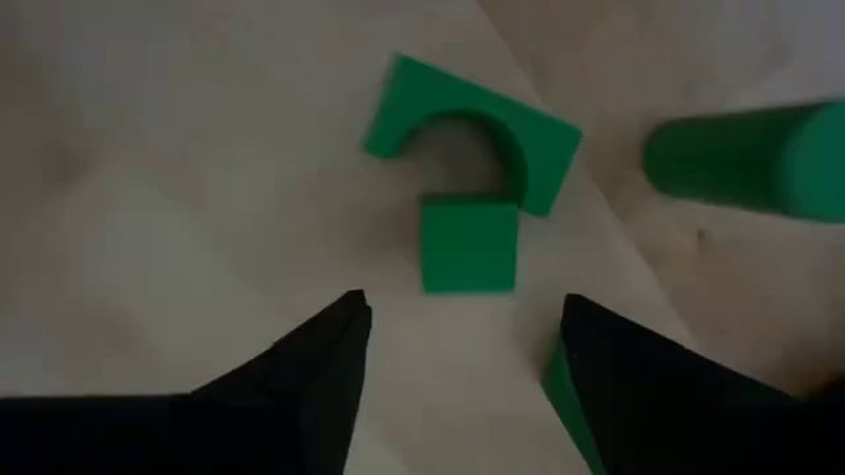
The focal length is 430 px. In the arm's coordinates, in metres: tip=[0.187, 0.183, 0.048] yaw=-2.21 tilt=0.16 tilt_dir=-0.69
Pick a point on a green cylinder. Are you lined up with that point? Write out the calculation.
Green cylinder: at (746, 161)
Where the gripper would land: (459, 284)
Offset right in the picture ~ 0.073 m
Offset up in the picture ~ 0.038 m
Picture right, in the arm's axes = (cos(yaw), sin(yaw)) = (cos(-2.21), sin(-2.21)) = (-0.597, -0.803)
Picture up, in the arm's axes = (-sin(yaw), cos(yaw)) = (0.803, -0.597)
Move = offset right * picture right + offset up * picture up = 0.073 * (-0.597, -0.803) + 0.038 * (0.803, -0.597) = (-0.013, -0.081) m
Goal = tip + move = (0.187, 0.183) + (-0.013, -0.081) = (0.174, 0.102) m
Distance to move = sqrt((-0.013)**2 + (-0.081)**2) = 0.082 m
Lined up (within 0.02 m)? 0.082 >= 0.02, so no
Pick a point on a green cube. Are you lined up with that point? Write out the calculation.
Green cube: at (468, 243)
Where the gripper would land: (459, 284)
Offset right in the picture ~ 0.003 m
Offset up in the picture ~ 0.013 m
Picture right, in the arm's axes = (cos(yaw), sin(yaw)) = (cos(-2.21), sin(-2.21)) = (-0.597, -0.803)
Picture up, in the arm's axes = (-sin(yaw), cos(yaw)) = (0.803, -0.597)
Move = offset right * picture right + offset up * picture up = 0.003 * (-0.597, -0.803) + 0.013 * (0.803, -0.597) = (0.009, -0.010) m
Goal = tip + move = (0.187, 0.183) + (0.009, -0.010) = (0.196, 0.173) m
Distance to move = sqrt(0.009**2 + (-0.010)**2) = 0.013 m
Lined up (within 0.02 m)? 0.013 < 0.02, so yes
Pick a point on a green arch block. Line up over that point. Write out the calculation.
Green arch block: at (486, 104)
Where the gripper would land: (459, 284)
Offset right in the picture ~ 0.007 m
Offset up in the picture ~ 0.053 m
Picture right, in the arm's axes = (cos(yaw), sin(yaw)) = (cos(-2.21), sin(-2.21)) = (-0.597, -0.803)
Picture up, in the arm's axes = (-sin(yaw), cos(yaw)) = (0.803, -0.597)
Move = offset right * picture right + offset up * picture up = 0.007 * (-0.597, -0.803) + 0.053 * (0.803, -0.597) = (0.038, -0.037) m
Goal = tip + move = (0.187, 0.183) + (0.038, -0.037) = (0.225, 0.146) m
Distance to move = sqrt(0.038**2 + (-0.037)**2) = 0.053 m
Lined up before the move (within 0.02 m)? 0.053 >= 0.02, so no
